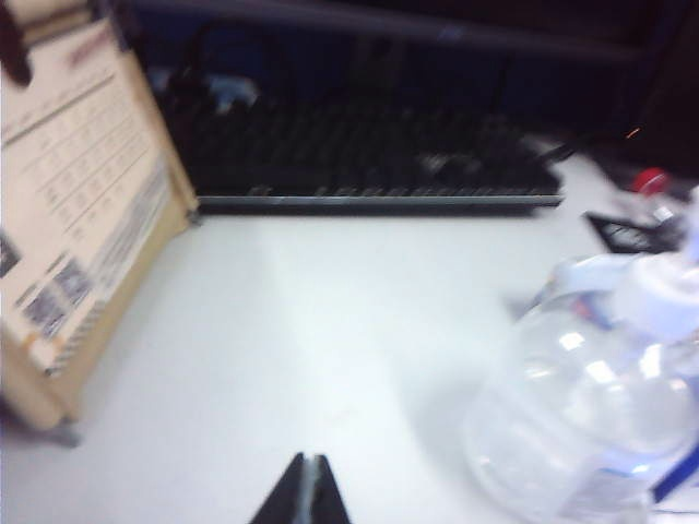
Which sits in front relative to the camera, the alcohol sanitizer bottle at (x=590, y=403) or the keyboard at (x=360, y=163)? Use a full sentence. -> Looking at the alcohol sanitizer bottle at (x=590, y=403) and the keyboard at (x=360, y=163), what sits nearer the lens is the alcohol sanitizer bottle.
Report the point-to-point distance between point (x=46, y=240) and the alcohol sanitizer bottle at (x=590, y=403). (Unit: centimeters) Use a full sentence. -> The vector from point (x=46, y=240) to the alcohol sanitizer bottle at (x=590, y=403) has a length of 24.1 centimetres.
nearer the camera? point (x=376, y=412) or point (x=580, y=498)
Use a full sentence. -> In the comparison between point (x=376, y=412) and point (x=580, y=498), the closer to the camera is point (x=580, y=498).
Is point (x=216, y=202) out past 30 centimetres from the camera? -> Yes.
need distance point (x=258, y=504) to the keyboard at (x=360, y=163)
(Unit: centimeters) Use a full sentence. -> The real-world distance between point (x=258, y=504) and the keyboard at (x=360, y=163) is approximately 28.6 centimetres.
